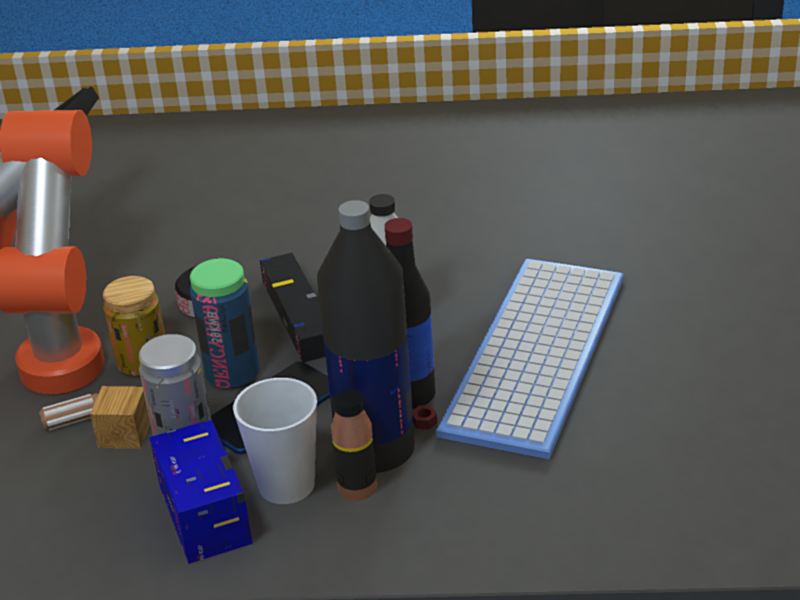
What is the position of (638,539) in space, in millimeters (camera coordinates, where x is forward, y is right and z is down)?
(1411, 242, 243)

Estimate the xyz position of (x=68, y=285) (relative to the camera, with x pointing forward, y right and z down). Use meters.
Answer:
(1.596, -0.380, -0.017)

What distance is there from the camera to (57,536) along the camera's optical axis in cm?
146.4

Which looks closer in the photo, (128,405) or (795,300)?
(128,405)

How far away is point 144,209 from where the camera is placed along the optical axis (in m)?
2.005

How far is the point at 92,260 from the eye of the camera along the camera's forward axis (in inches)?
74.86

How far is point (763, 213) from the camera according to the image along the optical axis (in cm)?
189.9

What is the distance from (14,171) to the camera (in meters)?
1.618

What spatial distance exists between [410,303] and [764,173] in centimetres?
71.3

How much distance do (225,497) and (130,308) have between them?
32.8cm

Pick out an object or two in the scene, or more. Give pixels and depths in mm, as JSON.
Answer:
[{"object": "screwdriver", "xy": [67, 412], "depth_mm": 1600}, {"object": "block", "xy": [120, 417], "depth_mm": 1548}]

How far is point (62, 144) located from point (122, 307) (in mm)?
200

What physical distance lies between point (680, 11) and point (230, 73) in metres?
0.834

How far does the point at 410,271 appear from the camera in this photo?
4.967 ft

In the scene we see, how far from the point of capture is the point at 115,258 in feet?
6.241

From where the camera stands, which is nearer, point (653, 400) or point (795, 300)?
point (653, 400)

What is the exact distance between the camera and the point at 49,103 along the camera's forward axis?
2249mm

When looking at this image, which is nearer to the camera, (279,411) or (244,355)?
(279,411)
